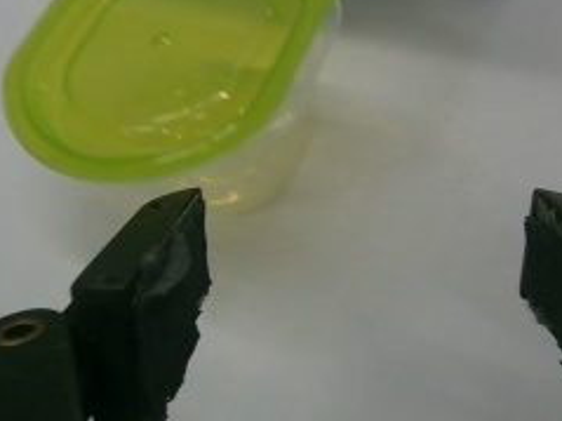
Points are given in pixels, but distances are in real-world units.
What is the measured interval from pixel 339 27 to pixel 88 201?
133 millimetres

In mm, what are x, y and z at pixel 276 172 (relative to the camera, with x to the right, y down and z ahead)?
(-1, -15, 199)

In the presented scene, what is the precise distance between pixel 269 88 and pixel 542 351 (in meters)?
0.111

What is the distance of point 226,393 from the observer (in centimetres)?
17.0

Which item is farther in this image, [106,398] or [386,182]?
[386,182]

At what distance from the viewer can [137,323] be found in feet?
0.227

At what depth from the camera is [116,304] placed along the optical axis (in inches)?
2.70

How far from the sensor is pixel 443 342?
0.156m

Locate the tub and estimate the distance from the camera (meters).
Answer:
(170, 59), 0.160 meters

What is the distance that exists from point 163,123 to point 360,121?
0.271 ft

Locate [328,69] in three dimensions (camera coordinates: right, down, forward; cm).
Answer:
(2.0, -6.0, 21.4)

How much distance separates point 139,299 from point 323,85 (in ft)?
0.522

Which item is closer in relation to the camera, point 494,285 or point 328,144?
point 494,285

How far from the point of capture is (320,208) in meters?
0.187

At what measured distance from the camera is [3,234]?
0.229 metres

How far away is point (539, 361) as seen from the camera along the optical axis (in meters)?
0.146

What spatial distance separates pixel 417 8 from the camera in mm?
214

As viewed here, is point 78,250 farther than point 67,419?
Yes
